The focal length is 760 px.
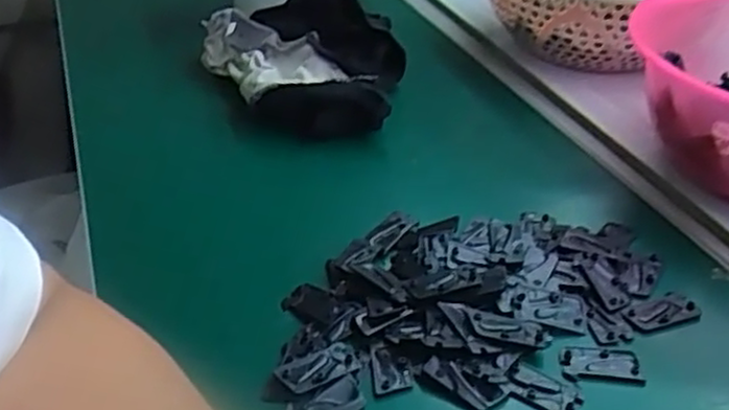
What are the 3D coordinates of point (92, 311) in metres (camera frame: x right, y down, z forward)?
(-0.102, 0.040, 0.285)

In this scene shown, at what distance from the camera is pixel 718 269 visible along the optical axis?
377mm

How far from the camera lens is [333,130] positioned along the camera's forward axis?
19.35 inches

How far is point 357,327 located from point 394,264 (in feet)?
0.161

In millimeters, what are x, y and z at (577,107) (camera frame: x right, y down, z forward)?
(143, -65, 511)

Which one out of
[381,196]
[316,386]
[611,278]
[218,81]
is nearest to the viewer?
[316,386]

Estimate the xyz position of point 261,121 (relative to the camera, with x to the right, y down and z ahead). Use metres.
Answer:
(-0.068, -0.055, 0.503)

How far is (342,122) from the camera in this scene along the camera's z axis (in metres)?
0.490

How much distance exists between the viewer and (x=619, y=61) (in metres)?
0.527

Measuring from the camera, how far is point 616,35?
1.623 ft

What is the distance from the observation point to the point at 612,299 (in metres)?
0.358

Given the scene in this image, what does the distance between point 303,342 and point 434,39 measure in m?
0.335

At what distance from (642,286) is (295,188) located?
0.243 m

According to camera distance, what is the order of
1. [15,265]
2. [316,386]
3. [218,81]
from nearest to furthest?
[15,265]
[316,386]
[218,81]

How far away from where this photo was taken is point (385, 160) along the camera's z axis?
49.6 centimetres

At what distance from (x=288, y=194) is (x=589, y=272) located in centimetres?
23.0

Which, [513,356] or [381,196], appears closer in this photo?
[513,356]

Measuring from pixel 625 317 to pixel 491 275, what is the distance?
0.064 meters

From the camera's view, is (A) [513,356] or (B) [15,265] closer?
(B) [15,265]

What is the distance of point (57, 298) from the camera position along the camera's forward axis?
0.283 metres

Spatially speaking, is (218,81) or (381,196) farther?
(218,81)

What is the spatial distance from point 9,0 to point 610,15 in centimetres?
84.2

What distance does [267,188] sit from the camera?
0.536m
